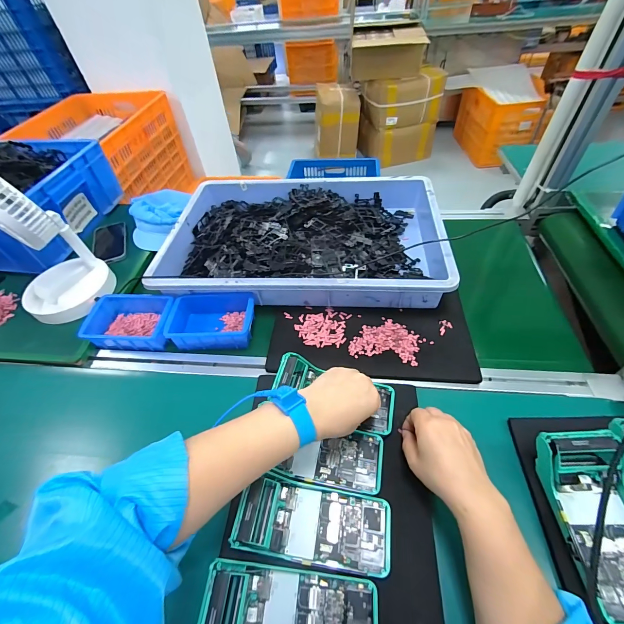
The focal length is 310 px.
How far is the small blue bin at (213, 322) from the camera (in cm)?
58.6
